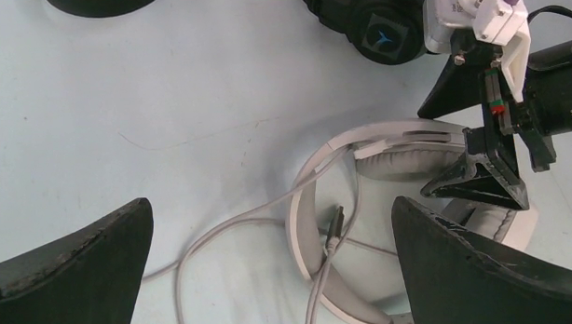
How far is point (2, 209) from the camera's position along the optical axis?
358mm

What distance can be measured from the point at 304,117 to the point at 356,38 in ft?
0.341

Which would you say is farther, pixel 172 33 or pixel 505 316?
pixel 172 33

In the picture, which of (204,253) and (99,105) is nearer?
(204,253)

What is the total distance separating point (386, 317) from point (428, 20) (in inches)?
9.63

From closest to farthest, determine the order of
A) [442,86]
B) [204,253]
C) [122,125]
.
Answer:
[442,86], [204,253], [122,125]

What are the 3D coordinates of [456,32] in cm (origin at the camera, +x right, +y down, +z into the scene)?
(9.1, -6.9, 21.3)

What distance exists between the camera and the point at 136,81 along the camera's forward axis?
42.0 centimetres

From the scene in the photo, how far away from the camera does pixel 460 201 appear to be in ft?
1.102

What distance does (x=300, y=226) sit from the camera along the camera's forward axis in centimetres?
34.1

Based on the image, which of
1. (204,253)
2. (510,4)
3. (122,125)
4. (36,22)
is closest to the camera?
(510,4)

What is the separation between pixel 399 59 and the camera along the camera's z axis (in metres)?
0.432

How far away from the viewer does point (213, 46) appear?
44.8 cm

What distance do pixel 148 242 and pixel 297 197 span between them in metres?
0.208

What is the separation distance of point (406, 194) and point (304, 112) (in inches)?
5.41

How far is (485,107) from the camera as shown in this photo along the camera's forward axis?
0.240 m

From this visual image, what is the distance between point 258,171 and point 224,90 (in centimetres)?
9.9

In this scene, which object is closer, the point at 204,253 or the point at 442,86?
the point at 442,86

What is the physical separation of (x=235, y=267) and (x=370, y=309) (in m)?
0.125

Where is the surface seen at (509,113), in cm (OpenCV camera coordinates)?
(13.1, -2.9, 23.5)

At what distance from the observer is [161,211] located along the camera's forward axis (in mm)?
377

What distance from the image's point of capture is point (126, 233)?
4.67 inches

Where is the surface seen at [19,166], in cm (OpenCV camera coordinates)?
(-25.4, 0.4, 37.4)
